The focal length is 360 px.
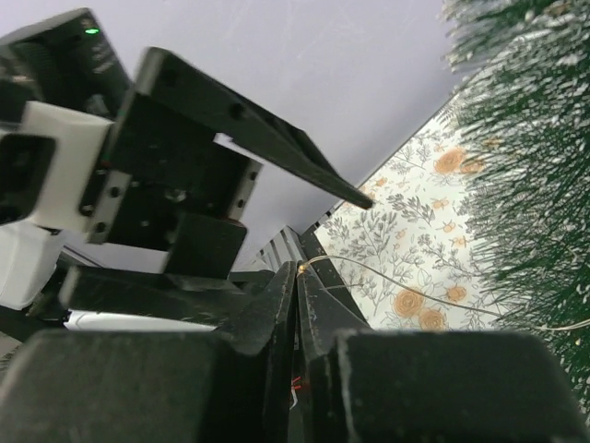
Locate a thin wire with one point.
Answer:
(408,287)

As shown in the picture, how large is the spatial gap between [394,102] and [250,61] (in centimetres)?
27.2

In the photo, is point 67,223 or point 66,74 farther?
point 66,74

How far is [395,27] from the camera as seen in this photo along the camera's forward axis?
23.95 inches

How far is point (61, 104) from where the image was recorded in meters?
0.208

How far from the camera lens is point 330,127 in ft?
2.176

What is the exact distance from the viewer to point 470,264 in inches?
15.35

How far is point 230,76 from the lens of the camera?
23.14 inches

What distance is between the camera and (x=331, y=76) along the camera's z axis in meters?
0.622

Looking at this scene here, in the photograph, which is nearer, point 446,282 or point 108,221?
point 108,221

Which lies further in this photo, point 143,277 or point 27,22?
point 27,22

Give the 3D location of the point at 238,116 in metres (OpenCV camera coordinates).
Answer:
(-0.029, -0.052, 0.174)

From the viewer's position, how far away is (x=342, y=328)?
0.081 m

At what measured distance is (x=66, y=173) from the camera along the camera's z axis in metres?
0.169

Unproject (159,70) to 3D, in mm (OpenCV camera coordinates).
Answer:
(-60, -67, 155)

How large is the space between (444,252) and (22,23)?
0.638 m

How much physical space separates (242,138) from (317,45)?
0.496 meters

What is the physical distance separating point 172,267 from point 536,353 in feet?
0.667
